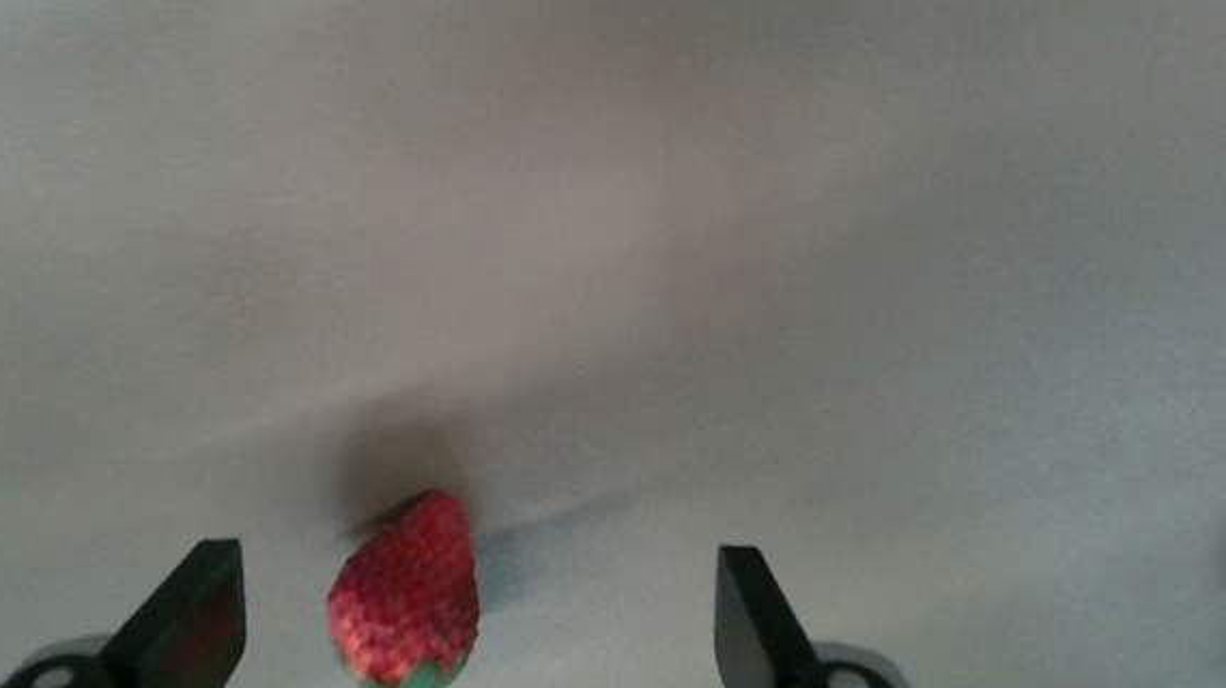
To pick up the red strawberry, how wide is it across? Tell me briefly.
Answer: From the image, the width of the red strawberry is estimated at 3.3cm.
